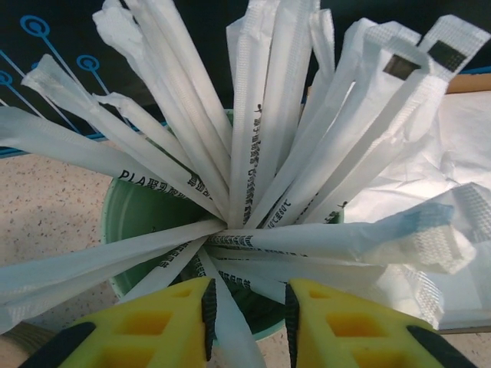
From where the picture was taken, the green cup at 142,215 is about 160 mm away.
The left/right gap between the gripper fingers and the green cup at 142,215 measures 58 mm left.
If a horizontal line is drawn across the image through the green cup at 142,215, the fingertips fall below it.
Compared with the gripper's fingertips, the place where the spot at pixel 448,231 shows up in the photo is higher.
